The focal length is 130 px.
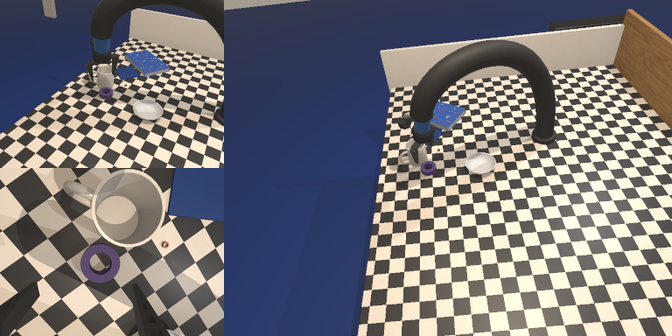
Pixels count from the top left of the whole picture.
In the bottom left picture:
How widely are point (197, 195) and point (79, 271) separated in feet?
0.717

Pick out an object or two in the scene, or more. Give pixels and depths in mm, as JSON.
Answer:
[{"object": "mug", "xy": [123, 206], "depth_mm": 191}, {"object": "tile", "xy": [197, 193], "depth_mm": 200}, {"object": "nut", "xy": [167, 244], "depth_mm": 209}]

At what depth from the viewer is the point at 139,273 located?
21.3 centimetres

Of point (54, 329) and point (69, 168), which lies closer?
point (69, 168)

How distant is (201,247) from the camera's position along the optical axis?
0.719ft

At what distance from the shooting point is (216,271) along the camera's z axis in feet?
0.752

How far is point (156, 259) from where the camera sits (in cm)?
21.3

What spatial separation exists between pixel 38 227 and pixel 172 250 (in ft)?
0.690

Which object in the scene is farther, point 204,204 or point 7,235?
point 204,204

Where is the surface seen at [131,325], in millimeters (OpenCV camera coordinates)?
(34, 128, 225)

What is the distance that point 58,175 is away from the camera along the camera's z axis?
17.9 centimetres

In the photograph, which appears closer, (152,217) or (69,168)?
(152,217)

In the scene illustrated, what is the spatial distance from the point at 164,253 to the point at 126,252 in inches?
2.48

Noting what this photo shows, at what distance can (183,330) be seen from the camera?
239 mm

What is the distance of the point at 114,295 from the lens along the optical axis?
0.213 m

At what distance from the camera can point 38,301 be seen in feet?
0.657

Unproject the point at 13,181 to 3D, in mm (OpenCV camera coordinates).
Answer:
(-131, -94, 173)

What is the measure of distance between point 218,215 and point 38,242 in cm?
28.4
